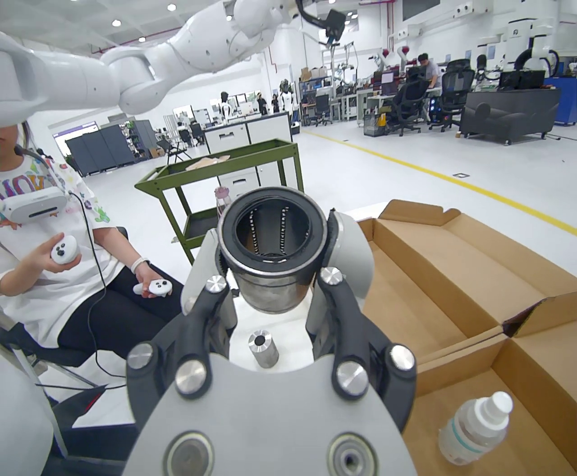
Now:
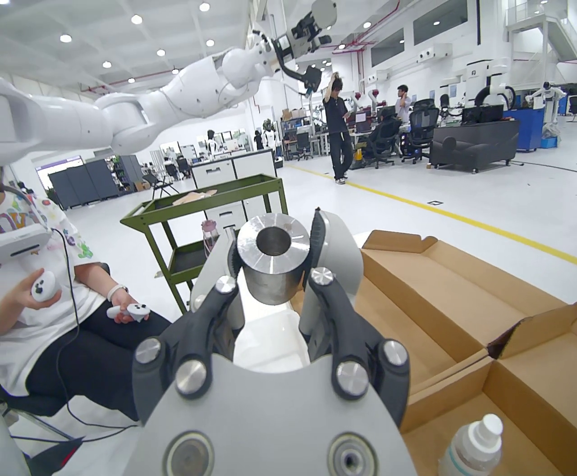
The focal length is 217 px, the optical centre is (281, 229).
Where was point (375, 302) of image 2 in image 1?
[387, 273]
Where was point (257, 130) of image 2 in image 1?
[274, 92]
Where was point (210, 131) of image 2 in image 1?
[223, 94]
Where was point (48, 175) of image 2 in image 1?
[66, 141]
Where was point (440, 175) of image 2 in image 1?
[469, 145]
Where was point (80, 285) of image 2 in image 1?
[100, 247]
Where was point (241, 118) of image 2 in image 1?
[257, 79]
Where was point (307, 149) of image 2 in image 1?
[326, 113]
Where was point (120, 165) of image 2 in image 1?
[134, 130]
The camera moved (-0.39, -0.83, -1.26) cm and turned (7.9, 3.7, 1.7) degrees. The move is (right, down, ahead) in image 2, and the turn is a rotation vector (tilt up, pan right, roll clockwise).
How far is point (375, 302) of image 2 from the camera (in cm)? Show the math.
Same point in image 1: (387, 273)
Lens distortion: small
Without the rotation = (387, 273) rotated by (-7.9, -3.7, -1.7) degrees = (375, 300)
Shift in y = 300 - 302 = -2 px, too small to triangulate
Depth by eye ≈ 45.3 cm
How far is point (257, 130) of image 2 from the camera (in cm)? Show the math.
Same point in image 1: (274, 92)
Lens distortion: small
Without the rotation = (274, 92) rotated by (-7.9, -3.7, -1.7) degrees = (258, 131)
Shift in x = 258 - 257 = 1 px, too small to triangulate
Depth by eye ≈ 566.0 cm
